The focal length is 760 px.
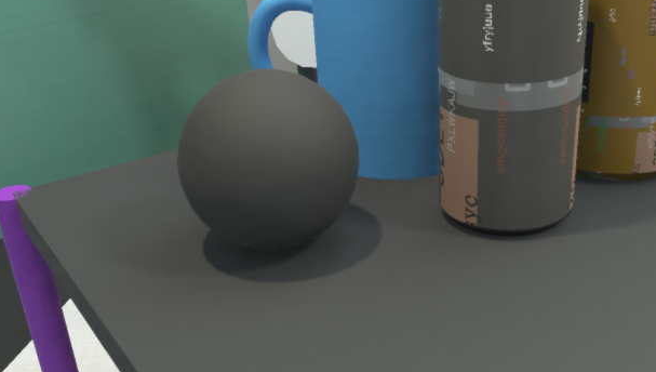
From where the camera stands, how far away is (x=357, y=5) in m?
0.315

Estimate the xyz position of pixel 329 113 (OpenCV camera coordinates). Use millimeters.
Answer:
(0, -25, 266)

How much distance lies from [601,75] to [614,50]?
0.011 m

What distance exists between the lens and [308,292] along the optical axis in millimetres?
262

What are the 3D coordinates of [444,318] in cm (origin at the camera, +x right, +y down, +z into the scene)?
(3.7, 4.2, 24.2)

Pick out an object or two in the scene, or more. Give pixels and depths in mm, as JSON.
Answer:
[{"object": "mug", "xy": [373, 54], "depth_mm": 321}, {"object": "ball", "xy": [268, 159], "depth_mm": 252}]

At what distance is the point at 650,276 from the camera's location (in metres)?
0.255

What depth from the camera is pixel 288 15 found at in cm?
65.2

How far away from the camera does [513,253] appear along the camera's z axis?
27.6 centimetres

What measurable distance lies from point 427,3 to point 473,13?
0.060 metres

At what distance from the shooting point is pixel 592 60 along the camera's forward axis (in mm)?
304

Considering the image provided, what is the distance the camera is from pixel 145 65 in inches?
35.45

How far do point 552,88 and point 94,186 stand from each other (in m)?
0.213

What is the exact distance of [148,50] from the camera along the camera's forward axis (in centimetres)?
89.8
